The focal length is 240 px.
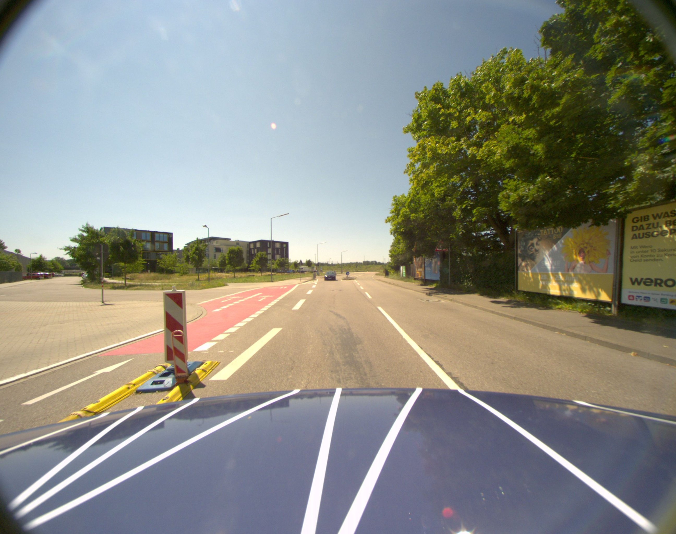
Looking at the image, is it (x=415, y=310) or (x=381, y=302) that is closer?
(x=415, y=310)

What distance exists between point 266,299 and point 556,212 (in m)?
12.7

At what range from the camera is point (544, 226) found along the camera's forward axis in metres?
6.65

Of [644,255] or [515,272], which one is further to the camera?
[515,272]

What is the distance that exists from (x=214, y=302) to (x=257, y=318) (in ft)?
20.3

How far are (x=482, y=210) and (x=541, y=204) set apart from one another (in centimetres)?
665

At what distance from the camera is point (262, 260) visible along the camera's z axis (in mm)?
62242

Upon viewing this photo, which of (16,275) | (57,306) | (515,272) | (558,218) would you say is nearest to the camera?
(558,218)

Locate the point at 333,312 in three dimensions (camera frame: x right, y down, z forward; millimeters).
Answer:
(-205, 1652, 9162)

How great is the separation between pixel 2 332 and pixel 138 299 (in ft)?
27.0

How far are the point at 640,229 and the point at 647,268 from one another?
1034mm

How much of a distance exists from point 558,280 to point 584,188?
4.25 metres

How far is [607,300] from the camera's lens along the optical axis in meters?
6.98

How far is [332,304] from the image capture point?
36.8ft

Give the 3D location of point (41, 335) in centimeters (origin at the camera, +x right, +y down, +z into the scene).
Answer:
(-854, 189, 680)

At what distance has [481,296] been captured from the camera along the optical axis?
12233 mm

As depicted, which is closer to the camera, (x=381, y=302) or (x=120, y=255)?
(x=381, y=302)

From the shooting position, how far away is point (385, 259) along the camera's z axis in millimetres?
44005

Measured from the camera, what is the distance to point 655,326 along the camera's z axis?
5.80 meters

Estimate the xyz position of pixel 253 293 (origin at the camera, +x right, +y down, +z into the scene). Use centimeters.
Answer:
(-618, 175, 1699)

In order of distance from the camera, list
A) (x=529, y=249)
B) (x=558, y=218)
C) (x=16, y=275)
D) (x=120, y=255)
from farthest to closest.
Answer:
1. (x=16, y=275)
2. (x=120, y=255)
3. (x=529, y=249)
4. (x=558, y=218)

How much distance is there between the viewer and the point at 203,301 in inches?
514

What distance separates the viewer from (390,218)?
14845mm
